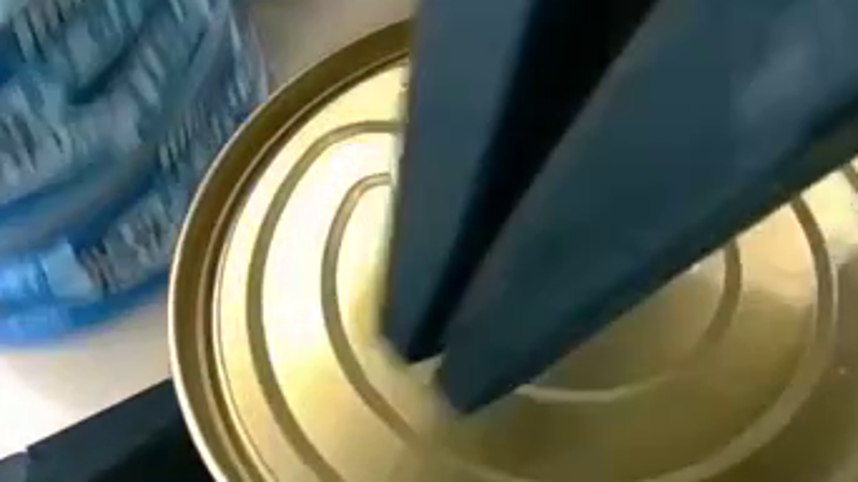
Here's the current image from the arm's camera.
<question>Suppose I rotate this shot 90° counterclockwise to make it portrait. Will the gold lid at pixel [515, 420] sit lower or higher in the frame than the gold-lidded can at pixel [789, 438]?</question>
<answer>Lower.</answer>
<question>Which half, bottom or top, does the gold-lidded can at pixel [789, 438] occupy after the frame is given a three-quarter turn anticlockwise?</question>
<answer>Bottom.</answer>
